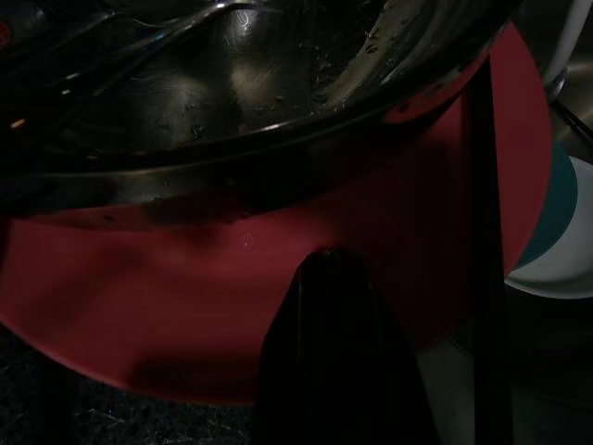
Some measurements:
Question: I want the depth gap: how far behind pixel [21, 311] is pixel [305, 44]?
Answer: 35mm

Question: How long would a straight line from pixel [224, 65] to pixel [305, 44] be?
Answer: 31mm

Question: Give me the range from the camera to pixel [227, 344].
Answer: 105mm

Question: distance camera pixel [96, 338]
Answer: 104mm

